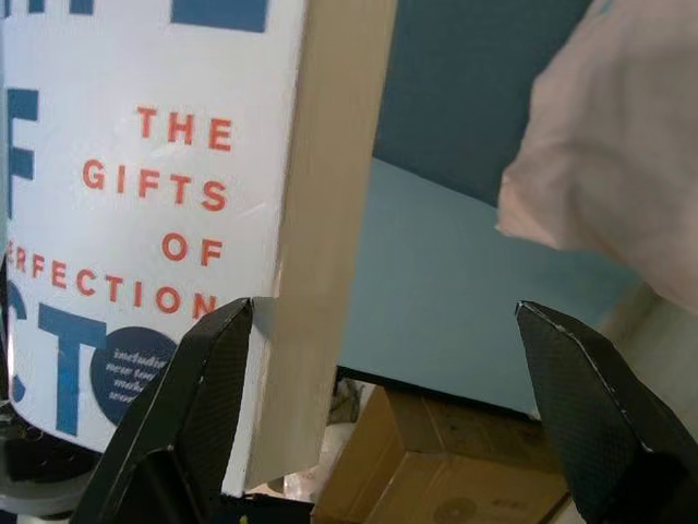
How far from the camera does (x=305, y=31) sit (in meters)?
0.10

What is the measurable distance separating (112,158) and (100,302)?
37 millimetres

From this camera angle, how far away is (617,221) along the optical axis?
367 millimetres

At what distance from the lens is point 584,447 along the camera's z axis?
7.9 centimetres

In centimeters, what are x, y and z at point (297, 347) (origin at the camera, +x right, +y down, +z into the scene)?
(-1.4, 2.5, 12.1)

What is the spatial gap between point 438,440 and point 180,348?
816 millimetres

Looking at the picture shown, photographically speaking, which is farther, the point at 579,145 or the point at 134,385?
the point at 579,145

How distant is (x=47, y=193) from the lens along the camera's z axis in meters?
0.12

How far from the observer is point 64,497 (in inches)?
6.39

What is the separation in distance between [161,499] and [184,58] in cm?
9.0

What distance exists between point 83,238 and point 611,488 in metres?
0.12

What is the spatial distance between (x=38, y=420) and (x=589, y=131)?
1.481 ft

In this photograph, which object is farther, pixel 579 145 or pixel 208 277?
pixel 579 145

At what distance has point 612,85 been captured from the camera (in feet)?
1.31

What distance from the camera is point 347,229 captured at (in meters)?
0.12

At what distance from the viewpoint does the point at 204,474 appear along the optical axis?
7.4cm

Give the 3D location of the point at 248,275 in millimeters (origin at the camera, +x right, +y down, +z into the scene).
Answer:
(-25, 5, 109)

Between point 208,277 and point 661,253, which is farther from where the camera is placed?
point 661,253

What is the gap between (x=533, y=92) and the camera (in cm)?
52.9

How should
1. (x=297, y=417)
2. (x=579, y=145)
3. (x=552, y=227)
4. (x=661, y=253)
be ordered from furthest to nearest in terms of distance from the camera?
(x=552, y=227) → (x=579, y=145) → (x=661, y=253) → (x=297, y=417)

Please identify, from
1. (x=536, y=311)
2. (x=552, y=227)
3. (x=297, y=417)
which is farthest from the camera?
(x=552, y=227)

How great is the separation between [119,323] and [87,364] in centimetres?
1.6

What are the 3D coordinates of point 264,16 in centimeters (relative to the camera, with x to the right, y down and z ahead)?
(-1.8, -5.3, 9.7)
